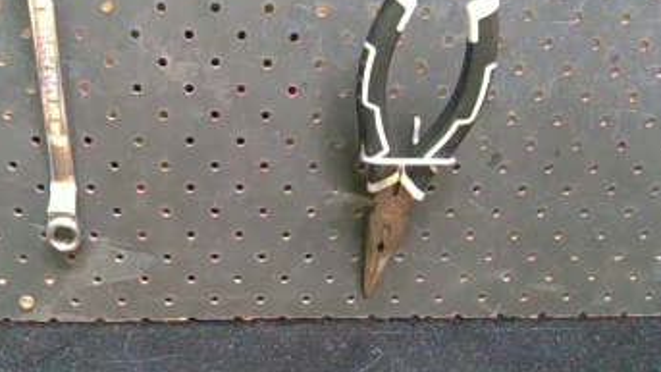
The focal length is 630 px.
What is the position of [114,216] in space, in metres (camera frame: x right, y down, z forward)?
(-0.115, 0.016, 0.321)

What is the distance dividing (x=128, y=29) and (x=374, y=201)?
0.149m

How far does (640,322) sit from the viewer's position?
15.50 inches

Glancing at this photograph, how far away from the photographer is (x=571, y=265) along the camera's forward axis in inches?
14.90

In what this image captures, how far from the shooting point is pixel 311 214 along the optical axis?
1.119ft

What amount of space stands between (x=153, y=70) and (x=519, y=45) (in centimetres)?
18.4

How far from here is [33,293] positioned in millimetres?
324

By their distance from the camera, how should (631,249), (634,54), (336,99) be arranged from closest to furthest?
(336,99) → (634,54) → (631,249)

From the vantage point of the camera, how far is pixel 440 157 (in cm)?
30.5

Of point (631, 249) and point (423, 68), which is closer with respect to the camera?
point (423, 68)

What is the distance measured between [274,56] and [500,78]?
117 mm

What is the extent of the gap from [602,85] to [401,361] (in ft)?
0.583

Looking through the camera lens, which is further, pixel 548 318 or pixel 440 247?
pixel 548 318

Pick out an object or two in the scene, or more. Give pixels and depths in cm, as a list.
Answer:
- wrench (51, 76): 28.8 cm
- pegboard (646, 172): 36.9 cm

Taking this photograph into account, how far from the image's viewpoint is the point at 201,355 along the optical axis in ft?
1.057

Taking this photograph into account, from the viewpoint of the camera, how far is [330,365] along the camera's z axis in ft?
1.073

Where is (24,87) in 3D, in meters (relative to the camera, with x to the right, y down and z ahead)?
(-0.151, -0.049, 0.295)

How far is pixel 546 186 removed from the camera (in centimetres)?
36.1
